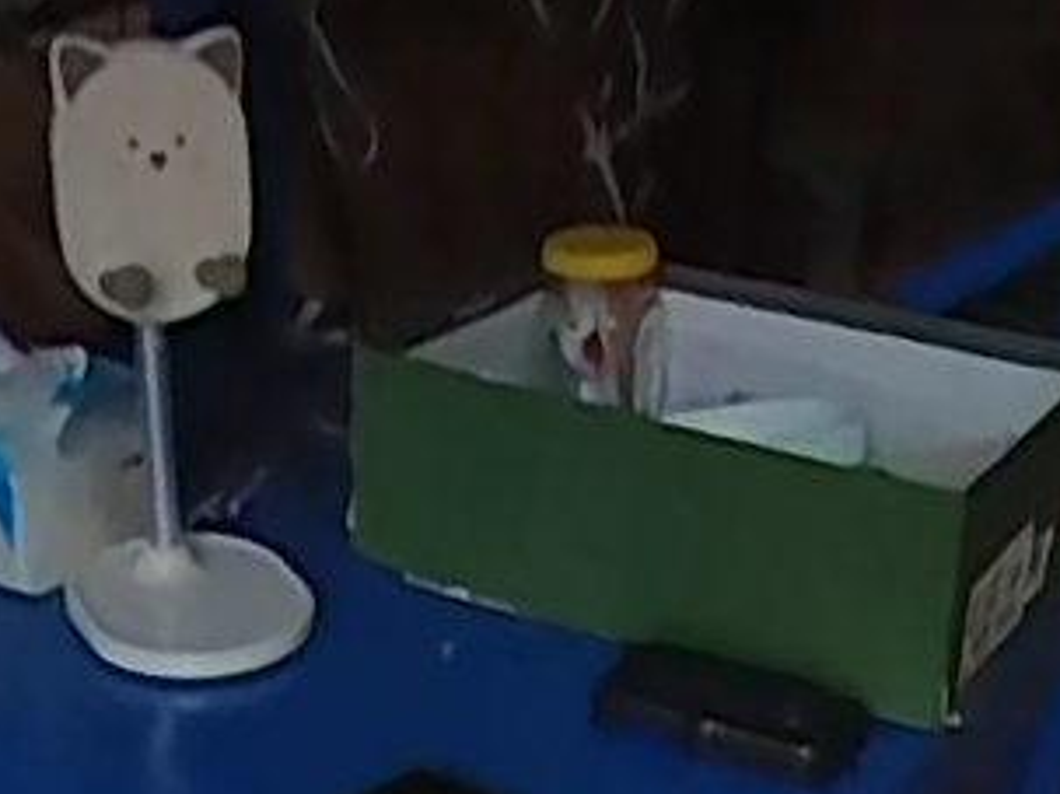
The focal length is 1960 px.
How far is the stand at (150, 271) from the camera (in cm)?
82.6
